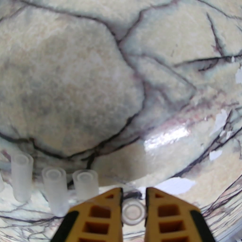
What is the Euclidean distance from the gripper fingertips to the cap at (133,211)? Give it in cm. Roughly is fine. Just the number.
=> 3
